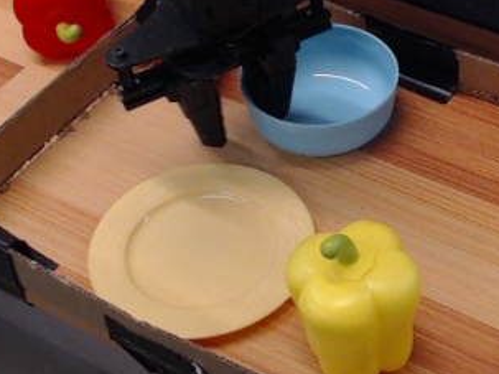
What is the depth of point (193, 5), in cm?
40.1
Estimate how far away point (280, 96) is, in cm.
46.2
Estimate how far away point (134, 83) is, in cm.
42.3
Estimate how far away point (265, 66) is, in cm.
44.7
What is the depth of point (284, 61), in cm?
44.6
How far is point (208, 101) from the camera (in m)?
0.437
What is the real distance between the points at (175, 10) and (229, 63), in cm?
3.3
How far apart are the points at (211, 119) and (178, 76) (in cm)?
3.1
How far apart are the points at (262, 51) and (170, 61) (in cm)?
4.2
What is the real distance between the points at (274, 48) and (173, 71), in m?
0.045
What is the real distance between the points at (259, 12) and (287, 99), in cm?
5.5
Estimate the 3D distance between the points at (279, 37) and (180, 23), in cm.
4.3
